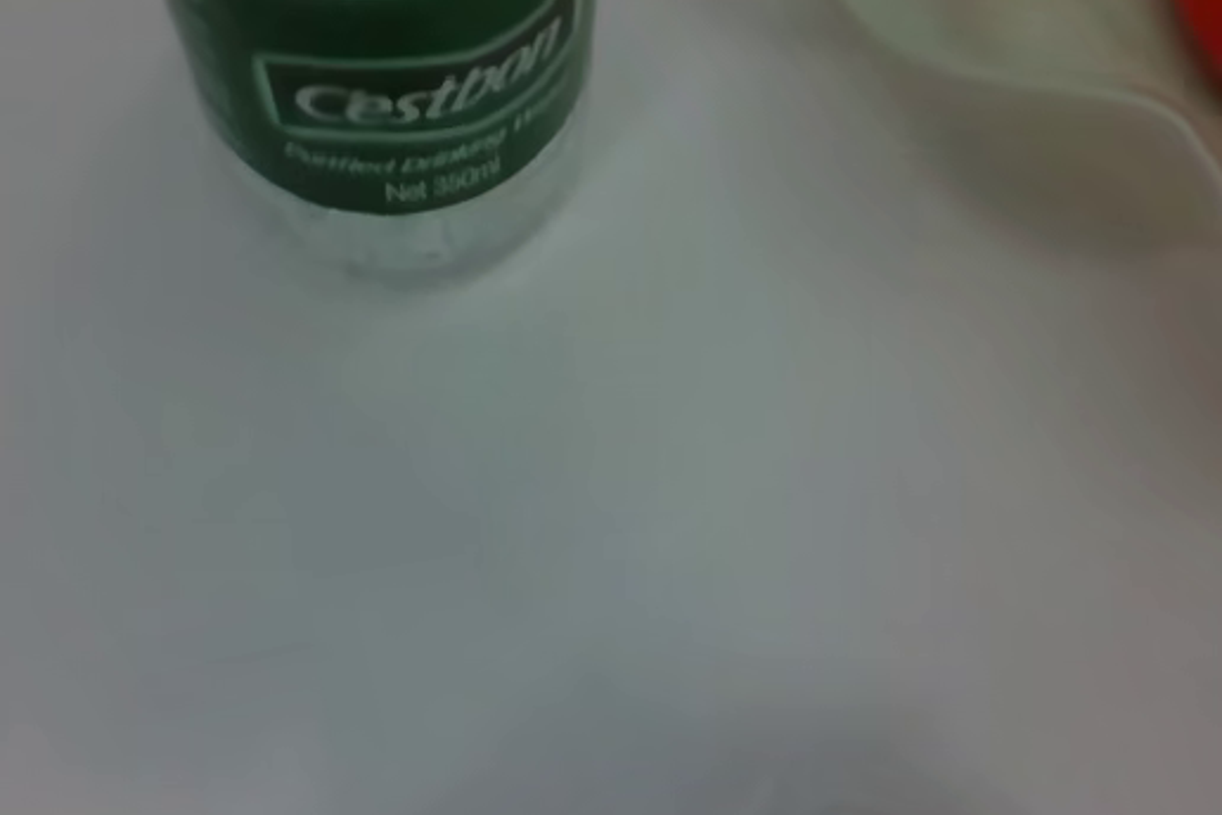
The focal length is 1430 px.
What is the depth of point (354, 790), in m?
0.204
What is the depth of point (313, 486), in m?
0.218
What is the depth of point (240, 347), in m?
0.225
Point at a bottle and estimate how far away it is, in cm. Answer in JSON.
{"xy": [382, 10], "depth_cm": 15.7}
